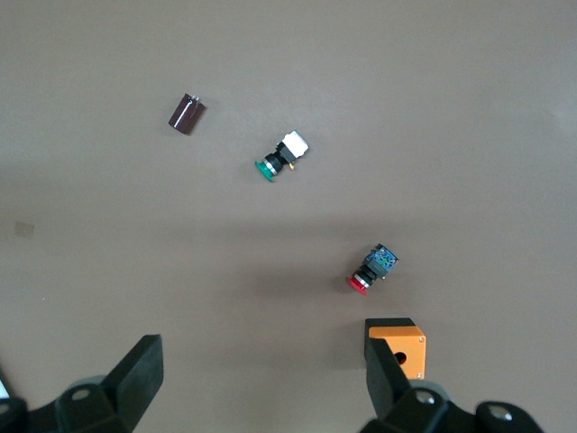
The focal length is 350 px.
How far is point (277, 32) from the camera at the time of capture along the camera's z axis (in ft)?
1.640

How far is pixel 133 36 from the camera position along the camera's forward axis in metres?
0.501

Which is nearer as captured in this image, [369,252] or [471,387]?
[369,252]

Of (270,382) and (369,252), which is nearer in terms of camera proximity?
(369,252)

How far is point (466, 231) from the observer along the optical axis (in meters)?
0.546

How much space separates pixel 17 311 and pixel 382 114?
664 millimetres

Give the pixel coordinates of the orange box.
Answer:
[398,348]

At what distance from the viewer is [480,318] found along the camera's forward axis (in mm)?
568

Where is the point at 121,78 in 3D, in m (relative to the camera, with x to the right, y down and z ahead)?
(-0.250, -0.205, 0.510)

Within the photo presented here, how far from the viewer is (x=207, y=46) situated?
0.503 m

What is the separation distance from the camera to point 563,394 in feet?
1.930

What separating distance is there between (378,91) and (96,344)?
0.606m

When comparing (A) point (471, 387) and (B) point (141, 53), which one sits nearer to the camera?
(B) point (141, 53)

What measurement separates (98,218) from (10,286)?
0.625 ft

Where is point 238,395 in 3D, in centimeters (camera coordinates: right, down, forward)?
(-8.9, 30.3, 59.1)

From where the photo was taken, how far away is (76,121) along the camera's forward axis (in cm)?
52.0

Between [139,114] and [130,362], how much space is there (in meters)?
0.475

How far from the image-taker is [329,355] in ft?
1.900
